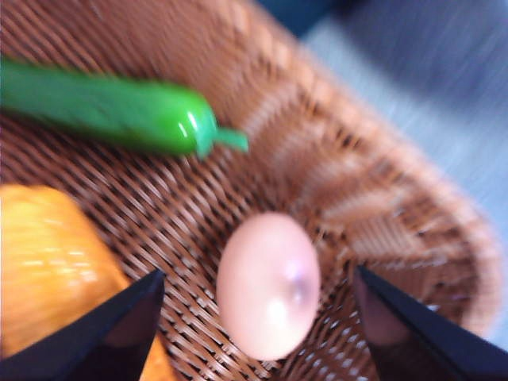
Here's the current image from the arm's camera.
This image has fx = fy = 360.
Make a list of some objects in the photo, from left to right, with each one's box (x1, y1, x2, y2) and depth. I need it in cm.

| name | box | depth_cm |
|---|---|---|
| brown wicker basket | [2, 0, 501, 380] | 16.0 |
| pink egg | [217, 213, 320, 360] | 14.5 |

